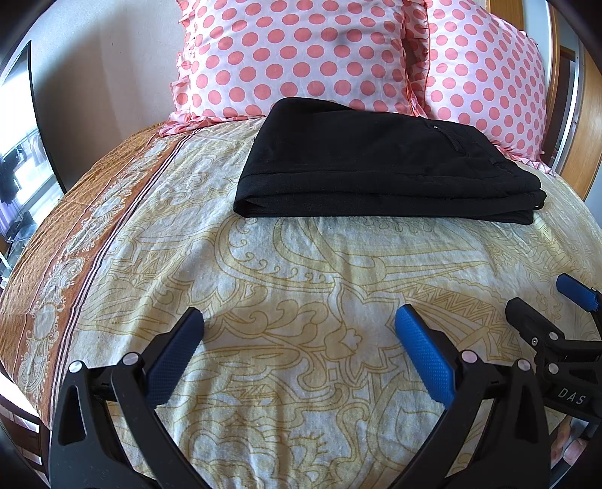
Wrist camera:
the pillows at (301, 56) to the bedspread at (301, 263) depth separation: 14.5 centimetres
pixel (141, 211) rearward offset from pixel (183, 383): 9.1 centimetres
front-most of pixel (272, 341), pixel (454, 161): pixel (272, 341)
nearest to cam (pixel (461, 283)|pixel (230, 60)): pixel (461, 283)
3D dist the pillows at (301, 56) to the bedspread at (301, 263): 35.1 centimetres
